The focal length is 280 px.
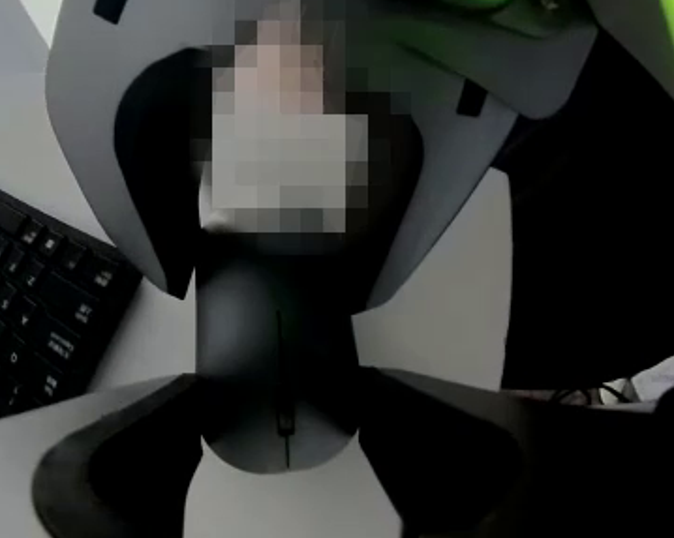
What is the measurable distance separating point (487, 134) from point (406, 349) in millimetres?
118

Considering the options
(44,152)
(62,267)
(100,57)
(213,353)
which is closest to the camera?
(100,57)

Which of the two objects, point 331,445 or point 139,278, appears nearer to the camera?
point 331,445

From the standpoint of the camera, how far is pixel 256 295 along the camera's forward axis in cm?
7.9

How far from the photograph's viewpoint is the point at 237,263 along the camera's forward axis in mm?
81

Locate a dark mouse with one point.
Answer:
(276, 366)

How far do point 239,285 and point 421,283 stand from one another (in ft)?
0.384

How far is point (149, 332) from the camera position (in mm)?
129

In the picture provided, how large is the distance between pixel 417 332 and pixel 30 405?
20.7 cm

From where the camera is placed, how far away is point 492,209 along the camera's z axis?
7.62 inches

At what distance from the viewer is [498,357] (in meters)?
0.165

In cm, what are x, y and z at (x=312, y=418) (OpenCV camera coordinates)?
(-0.6, 4.4, 7.9)

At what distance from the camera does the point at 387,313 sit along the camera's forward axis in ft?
0.522

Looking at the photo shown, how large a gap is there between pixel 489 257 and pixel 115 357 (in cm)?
22.9

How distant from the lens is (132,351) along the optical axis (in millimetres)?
124

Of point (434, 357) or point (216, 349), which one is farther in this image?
point (434, 357)

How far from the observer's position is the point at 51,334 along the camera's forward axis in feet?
0.322

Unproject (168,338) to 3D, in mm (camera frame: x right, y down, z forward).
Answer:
(-86, 39, 131)
